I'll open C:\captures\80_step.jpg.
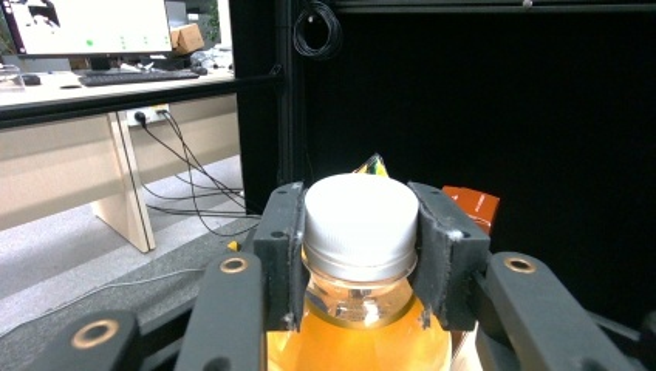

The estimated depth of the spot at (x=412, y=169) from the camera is 116cm.
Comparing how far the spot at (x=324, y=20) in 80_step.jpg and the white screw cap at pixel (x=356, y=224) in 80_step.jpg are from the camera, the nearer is the white screw cap at pixel (x=356, y=224) in 80_step.jpg.
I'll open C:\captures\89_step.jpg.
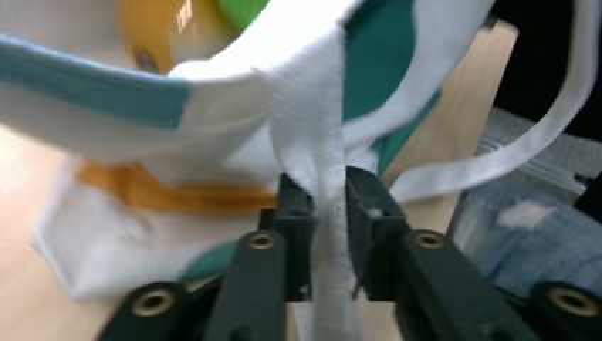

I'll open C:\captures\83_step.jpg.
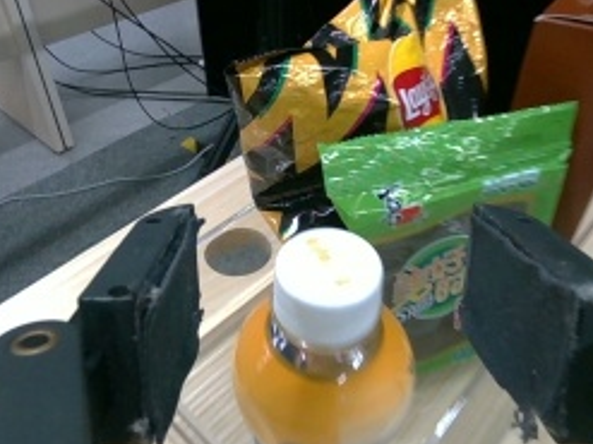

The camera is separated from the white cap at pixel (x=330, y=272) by 13cm.
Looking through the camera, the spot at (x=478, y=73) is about 27cm away.
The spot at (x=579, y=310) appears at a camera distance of 7cm.
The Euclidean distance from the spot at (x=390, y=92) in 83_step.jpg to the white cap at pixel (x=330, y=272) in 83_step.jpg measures 12cm.
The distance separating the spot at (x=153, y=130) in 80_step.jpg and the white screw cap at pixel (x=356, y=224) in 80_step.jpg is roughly 145cm.
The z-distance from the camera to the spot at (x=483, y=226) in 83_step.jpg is 9cm.
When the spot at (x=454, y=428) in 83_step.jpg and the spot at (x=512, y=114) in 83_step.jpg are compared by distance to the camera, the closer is the spot at (x=512, y=114) in 83_step.jpg.
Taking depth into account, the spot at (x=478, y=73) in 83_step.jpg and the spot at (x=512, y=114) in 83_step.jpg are 5cm apart.
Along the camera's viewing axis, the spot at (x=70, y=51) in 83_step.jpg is 188cm out.
